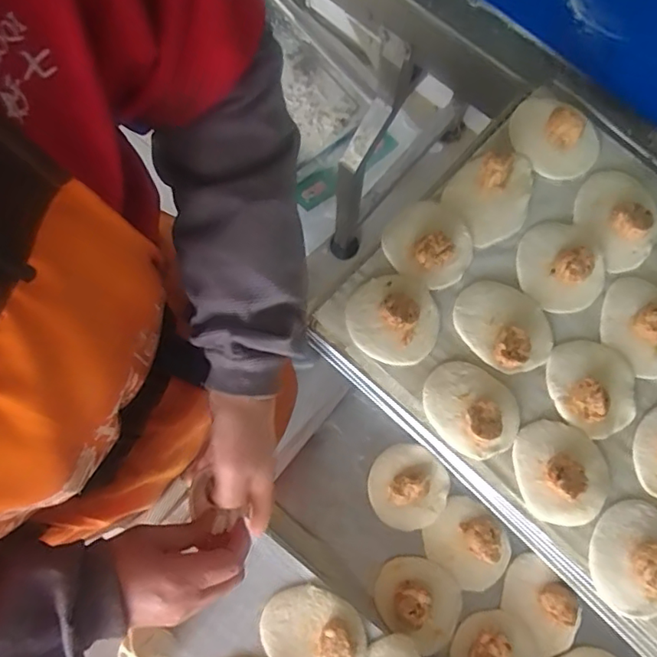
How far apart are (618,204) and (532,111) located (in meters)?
0.15

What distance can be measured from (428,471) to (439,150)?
1186 millimetres

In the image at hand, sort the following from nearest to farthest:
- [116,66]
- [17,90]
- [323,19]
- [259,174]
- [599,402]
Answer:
[17,90] < [116,66] < [259,174] < [599,402] < [323,19]

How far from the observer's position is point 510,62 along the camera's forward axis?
71.6cm

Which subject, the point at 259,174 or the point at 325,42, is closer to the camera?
the point at 259,174

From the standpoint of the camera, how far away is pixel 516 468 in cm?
57.4

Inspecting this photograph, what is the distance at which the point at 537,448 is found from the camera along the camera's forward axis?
57.4cm

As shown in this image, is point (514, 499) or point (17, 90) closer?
point (17, 90)

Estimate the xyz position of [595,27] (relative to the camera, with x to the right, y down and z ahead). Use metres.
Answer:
(0.336, -0.379, 0.697)

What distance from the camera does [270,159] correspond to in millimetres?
381

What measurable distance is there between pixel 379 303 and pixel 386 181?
0.87m

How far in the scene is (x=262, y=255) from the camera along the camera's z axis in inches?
15.18

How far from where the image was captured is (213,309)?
1.321 feet

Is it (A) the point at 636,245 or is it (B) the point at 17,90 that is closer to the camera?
(B) the point at 17,90

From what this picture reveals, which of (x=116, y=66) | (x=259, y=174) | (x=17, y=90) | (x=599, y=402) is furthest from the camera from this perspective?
(x=599, y=402)

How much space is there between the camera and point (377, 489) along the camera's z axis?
0.63 meters

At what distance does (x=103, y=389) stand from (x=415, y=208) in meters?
0.42

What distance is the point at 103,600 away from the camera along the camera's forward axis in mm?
388

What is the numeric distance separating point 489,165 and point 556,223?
0.333 ft

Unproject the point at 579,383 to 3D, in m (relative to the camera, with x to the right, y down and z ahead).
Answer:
(0.258, 0.056, 0.571)

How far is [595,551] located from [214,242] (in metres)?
0.49

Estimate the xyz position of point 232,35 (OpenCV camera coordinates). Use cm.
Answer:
(-5.7, -17.4, 32.9)

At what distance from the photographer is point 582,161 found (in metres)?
0.63
